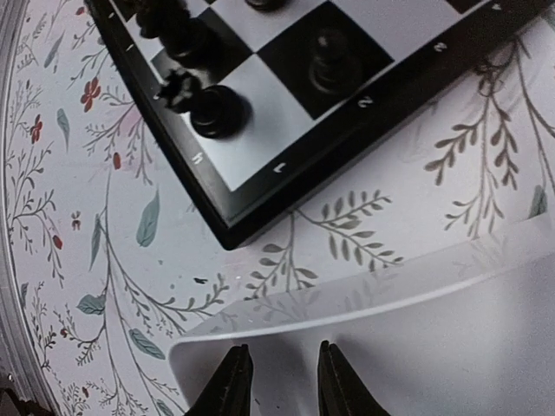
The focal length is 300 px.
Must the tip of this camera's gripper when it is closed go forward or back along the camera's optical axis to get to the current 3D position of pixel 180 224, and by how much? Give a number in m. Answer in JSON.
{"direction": "forward", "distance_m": 0.022}

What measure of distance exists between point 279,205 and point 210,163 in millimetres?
27

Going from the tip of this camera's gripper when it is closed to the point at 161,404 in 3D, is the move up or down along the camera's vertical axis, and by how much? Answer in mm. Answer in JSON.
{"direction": "down", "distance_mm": 51}

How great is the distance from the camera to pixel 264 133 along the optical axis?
0.288ft

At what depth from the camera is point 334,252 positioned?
0.325 feet

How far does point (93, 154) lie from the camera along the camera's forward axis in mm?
130

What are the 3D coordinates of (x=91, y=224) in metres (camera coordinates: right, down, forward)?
(-0.096, 0.010, 0.130)

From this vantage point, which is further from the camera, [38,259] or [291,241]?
[38,259]

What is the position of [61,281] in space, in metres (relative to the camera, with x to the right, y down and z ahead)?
(-0.131, 0.045, 0.141)

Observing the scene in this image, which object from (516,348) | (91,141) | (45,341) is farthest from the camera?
(45,341)

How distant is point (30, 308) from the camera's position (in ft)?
0.509

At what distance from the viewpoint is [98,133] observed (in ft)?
0.421

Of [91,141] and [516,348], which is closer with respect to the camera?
[516,348]

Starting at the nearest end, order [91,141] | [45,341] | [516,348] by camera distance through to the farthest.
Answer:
[516,348], [91,141], [45,341]

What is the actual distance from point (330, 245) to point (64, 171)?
14.8cm

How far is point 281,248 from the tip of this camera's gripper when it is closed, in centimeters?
3.9

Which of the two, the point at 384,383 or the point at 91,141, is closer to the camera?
the point at 384,383

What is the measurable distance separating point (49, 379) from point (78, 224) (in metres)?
0.147

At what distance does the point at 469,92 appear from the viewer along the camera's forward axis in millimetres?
85

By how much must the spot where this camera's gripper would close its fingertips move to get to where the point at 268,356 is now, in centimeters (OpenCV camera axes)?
(-0.5, 0.6, 1.1)

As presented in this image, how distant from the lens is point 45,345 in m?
0.152

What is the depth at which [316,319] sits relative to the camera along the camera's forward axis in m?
0.070

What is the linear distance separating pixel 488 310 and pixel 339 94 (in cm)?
8.9

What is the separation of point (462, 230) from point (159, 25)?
118mm

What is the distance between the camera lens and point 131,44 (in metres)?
0.102

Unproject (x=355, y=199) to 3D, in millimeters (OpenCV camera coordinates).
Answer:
(25, -2, 97)

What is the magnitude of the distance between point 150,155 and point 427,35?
116mm
